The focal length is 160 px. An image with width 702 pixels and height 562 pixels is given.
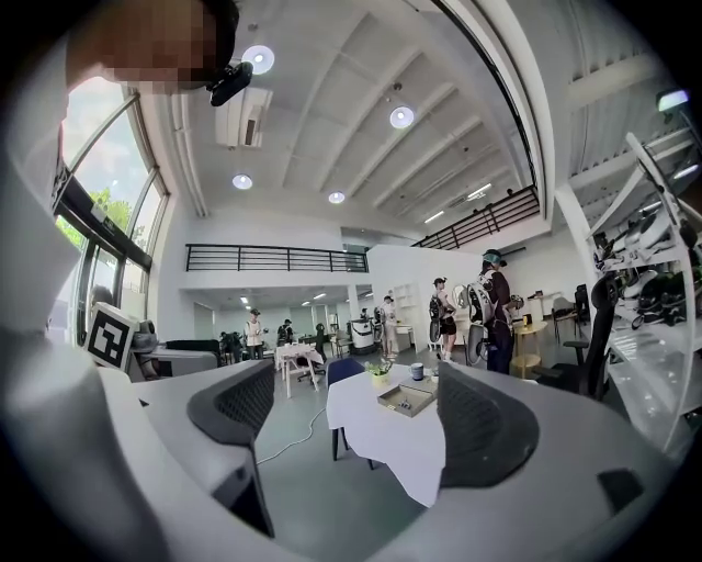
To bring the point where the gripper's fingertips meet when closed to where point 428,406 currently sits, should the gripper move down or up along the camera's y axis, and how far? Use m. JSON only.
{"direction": "down", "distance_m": 0.538}

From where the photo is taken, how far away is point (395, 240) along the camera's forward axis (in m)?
8.558

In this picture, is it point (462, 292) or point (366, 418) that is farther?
point (462, 292)

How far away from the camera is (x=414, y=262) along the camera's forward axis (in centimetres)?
466.0

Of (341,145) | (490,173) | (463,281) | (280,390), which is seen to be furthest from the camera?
(490,173)

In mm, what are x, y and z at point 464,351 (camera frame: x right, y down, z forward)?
(2546, 1566, 3173)

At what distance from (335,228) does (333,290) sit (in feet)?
7.895

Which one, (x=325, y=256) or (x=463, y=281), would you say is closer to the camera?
(x=463, y=281)

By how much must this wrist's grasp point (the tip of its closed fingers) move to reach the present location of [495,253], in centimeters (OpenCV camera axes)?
(162.3, -38.9, 140.7)

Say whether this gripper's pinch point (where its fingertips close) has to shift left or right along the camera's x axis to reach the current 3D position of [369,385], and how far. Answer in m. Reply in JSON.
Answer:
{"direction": "right", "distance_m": 0.123}

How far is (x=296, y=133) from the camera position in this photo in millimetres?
3434

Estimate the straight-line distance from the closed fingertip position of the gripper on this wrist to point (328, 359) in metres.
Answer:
5.396

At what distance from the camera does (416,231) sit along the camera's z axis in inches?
348.82

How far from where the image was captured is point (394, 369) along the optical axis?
1267 millimetres

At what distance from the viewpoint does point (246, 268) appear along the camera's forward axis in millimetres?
4405

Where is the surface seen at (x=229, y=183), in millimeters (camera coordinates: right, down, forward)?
(-4155, -3363, 4379)

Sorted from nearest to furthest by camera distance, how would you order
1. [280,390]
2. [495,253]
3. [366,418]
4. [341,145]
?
[366,418]
[495,253]
[280,390]
[341,145]

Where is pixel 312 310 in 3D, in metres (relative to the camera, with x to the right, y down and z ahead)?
(-1.980, 1.358, 8.004)

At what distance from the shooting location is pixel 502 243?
3667 mm

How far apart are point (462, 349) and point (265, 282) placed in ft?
17.808

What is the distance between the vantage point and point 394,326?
4.534m

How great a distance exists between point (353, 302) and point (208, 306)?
6.418 m

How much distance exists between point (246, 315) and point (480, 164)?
12.257 metres

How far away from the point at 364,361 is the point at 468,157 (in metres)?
7.980

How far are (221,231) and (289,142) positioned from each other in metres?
3.345

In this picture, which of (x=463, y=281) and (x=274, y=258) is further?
(x=274, y=258)

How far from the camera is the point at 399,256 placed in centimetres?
508.7
